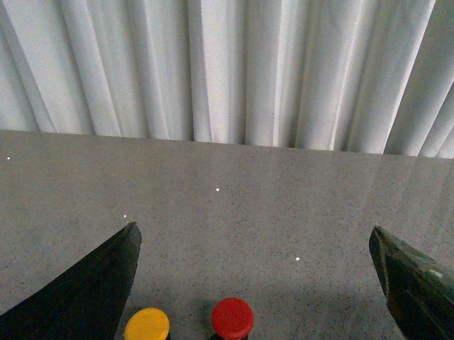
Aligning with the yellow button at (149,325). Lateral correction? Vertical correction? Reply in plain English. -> Pointing the fingers straight at the yellow button at (149,325) calls for a shift of 77 mm left and 171 mm down.
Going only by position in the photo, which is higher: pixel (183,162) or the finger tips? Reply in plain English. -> In the photo, pixel (183,162) appears higher than the finger tips.
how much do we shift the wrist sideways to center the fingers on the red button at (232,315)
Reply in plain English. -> The lateral move that lines the hand up with the red button at (232,315) is 4 mm left.
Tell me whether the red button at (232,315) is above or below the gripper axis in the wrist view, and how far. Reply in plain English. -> According to the wrist camera, the red button at (232,315) sits relative to the claw's center line at 167 mm down.
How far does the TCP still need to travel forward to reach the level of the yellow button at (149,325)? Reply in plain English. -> The along-axis distance from the fingertips to the yellow button at (149,325) works out to 71 mm.
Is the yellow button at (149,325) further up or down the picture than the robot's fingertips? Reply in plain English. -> The yellow button at (149,325) is further down in the picture.
